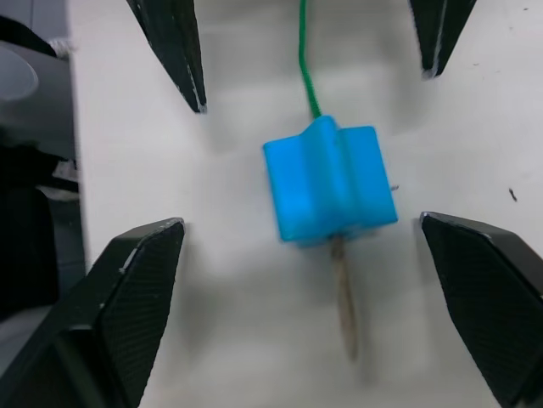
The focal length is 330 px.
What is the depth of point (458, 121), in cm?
11.5
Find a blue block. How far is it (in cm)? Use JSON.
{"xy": [331, 189], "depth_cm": 8.5}
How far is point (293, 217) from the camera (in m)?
0.090
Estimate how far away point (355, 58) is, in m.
0.122
